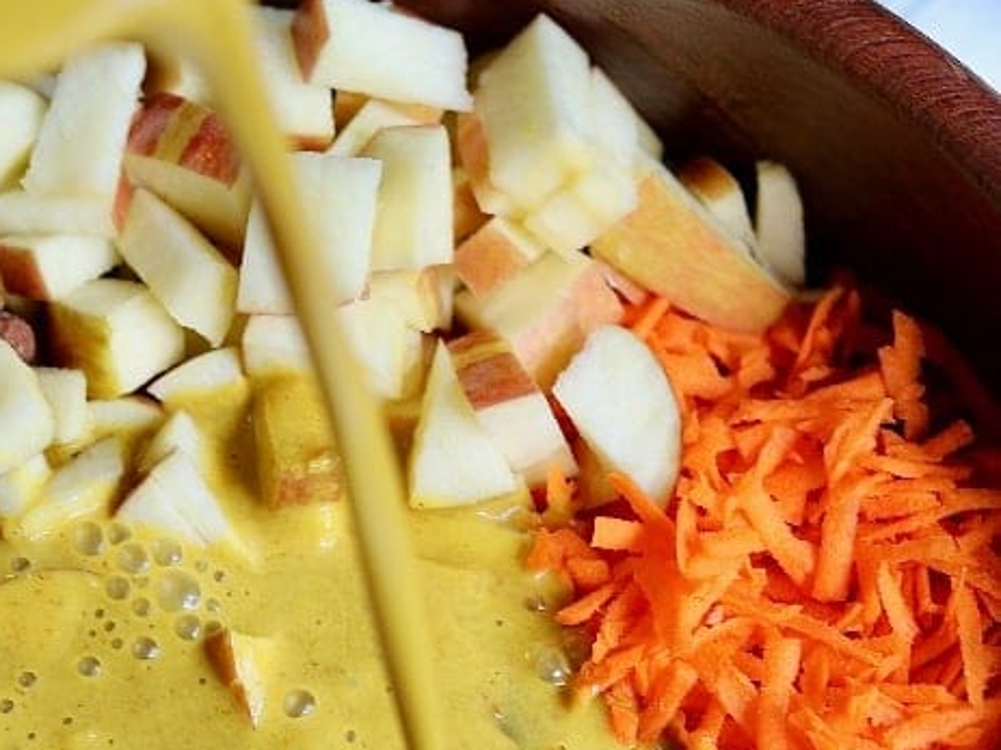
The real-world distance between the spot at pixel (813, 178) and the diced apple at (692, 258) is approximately 2.6 centimeters.
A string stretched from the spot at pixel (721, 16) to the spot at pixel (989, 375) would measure 7.3 centimeters.
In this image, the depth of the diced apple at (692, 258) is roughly 60.5 centimeters.
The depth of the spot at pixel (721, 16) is 59.2 centimeters.
